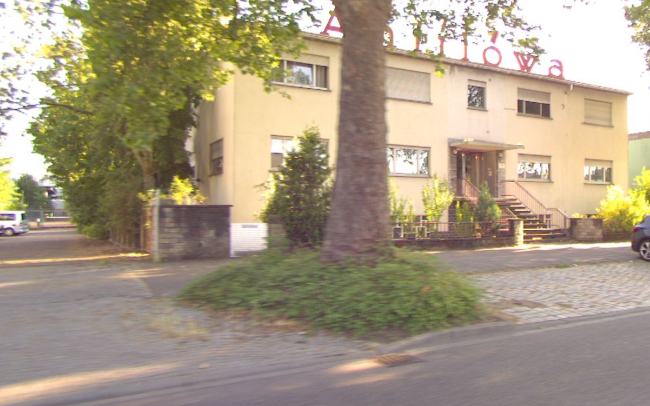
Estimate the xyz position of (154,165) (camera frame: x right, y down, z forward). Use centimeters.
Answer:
(-655, -140, 2158)

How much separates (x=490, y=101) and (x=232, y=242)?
15749 millimetres

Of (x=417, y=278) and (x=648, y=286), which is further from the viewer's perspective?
(x=648, y=286)

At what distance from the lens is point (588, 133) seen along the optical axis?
2821cm

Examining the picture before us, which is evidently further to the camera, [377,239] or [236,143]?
[236,143]

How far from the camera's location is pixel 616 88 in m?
28.7

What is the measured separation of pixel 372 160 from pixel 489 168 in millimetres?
19378

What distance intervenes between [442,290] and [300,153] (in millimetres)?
9569

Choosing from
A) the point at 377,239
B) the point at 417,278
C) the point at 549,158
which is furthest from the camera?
the point at 549,158

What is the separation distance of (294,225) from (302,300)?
329 inches

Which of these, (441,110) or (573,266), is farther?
(441,110)

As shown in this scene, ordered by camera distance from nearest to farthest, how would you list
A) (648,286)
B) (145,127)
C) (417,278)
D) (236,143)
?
(417,278)
(648,286)
(145,127)
(236,143)

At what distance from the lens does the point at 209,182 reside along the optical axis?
75.8 ft

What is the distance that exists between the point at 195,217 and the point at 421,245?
731 cm

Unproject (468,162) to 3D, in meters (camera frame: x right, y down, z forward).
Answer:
(7.45, -2.00, 27.01)

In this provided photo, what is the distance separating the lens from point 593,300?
8.73m

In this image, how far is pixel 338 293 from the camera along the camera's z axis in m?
7.14

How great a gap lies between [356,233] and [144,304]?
12.6 ft

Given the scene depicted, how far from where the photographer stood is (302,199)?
52.4 ft

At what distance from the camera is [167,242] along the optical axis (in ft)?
46.6

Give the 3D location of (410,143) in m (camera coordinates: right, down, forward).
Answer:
(3.76, -2.52, 23.25)

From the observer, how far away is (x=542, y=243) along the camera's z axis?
64.0ft

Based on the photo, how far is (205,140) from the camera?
23600mm
